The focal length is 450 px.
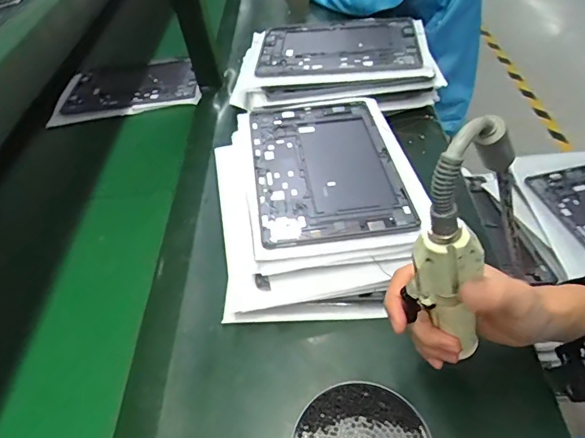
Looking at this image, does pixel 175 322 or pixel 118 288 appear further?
pixel 118 288

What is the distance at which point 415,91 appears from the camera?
663 mm

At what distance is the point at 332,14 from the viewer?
0.97 metres

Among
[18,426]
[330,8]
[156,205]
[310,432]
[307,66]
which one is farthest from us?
[330,8]

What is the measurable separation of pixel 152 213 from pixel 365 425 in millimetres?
384

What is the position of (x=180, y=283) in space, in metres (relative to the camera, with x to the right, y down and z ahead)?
(-0.127, 0.073, 0.514)

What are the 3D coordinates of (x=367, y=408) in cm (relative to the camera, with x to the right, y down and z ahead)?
(6.6, 16.5, 39.4)

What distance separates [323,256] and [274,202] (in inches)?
3.52

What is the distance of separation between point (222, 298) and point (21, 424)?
0.794ft

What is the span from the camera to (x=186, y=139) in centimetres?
70.7

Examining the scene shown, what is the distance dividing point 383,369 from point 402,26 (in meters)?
0.56

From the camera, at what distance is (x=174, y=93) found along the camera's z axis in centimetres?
81.1

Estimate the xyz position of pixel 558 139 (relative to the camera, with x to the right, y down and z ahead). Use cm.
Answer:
(105.6, -31.7, 179.6)

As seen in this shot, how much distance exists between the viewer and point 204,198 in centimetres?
59.4

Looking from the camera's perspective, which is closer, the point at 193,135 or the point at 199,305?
the point at 199,305

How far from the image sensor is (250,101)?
68.9 cm

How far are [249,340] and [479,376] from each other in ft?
0.72

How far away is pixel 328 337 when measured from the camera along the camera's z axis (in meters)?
0.46

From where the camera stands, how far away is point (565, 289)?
0.37 meters

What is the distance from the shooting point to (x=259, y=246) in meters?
0.47

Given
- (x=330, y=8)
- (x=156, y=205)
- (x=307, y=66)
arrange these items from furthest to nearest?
1. (x=330, y=8)
2. (x=307, y=66)
3. (x=156, y=205)

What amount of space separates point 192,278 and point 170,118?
35.7 centimetres

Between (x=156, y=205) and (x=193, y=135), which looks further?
(x=193, y=135)
